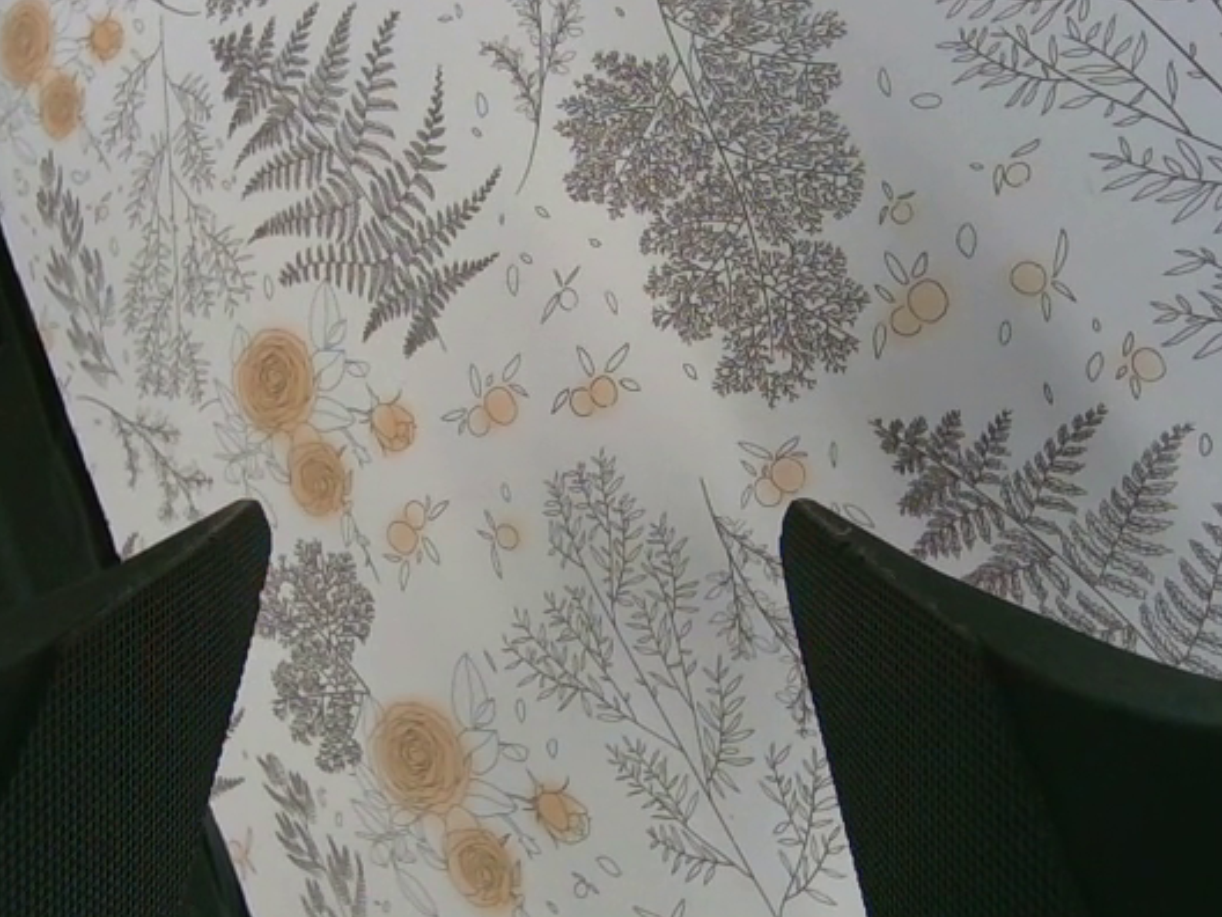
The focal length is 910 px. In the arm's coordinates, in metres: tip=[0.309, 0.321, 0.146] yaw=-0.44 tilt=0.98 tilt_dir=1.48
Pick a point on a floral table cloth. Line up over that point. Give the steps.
Floral table cloth: pixel (517, 211)
Going straight down, the gripper lands at: (731, 480)
Error right in the image ≈ -0.069 m
Error up in the image ≈ 0.085 m
Image right, in the arm's axes = (cos(yaw), sin(yaw)) = (cos(-0.44), sin(-0.44)) = (0.905, -0.426)
Image up, in the arm's axes = (-sin(yaw), cos(yaw)) = (0.426, 0.905)
Move = error right × image right + error up × image up = -0.069 × (0.905, -0.426) + 0.085 × (0.426, 0.905) = (-0.026, 0.106) m
Target = tip + move = (0.309, 0.321) + (-0.026, 0.106) = (0.283, 0.427) m
Distance to move = √((-0.026)² + 0.106²) = 0.109 m
Lined up before the move (within 0.02 m)? 0.109 ≥ 0.02, so no
